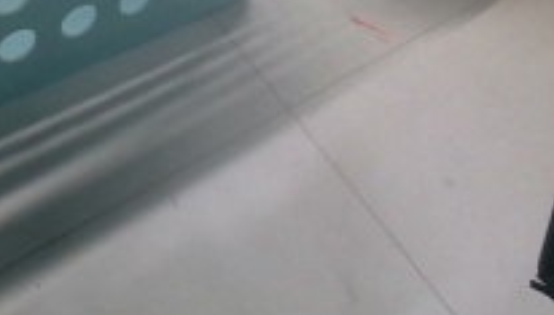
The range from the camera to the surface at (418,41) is 18.6 cm.
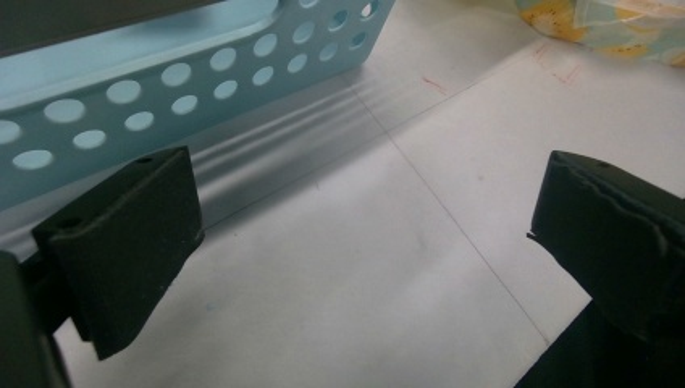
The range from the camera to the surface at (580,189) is 7.3 cm.
